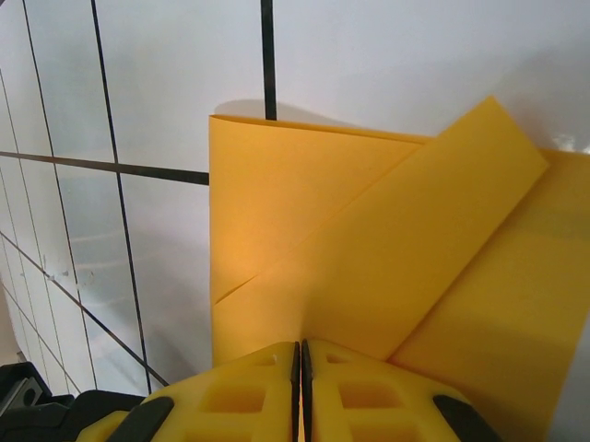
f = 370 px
Estimate depth: the surface at [115, 181]. Give it in centimetres.
approximately 16.3 cm
What depth would a depth sensor at the camera report for the surface at [230, 23], in centimetres?
approximately 9.1 cm
Can you tell if the surface at [159, 368] is closer to the camera than the surface at [262, 245]?
no
From where this photo was taken, how far away is the surface at [181, 22], in centimetres?
approximately 10.5 cm
If I'm looking through this camera, how far away is the surface at [251, 111], in centimetres?
approximately 9.2 cm
Give the depth of the surface at [67, 123] relative to the camera. Give it in centimetres.
approximately 19.2 cm
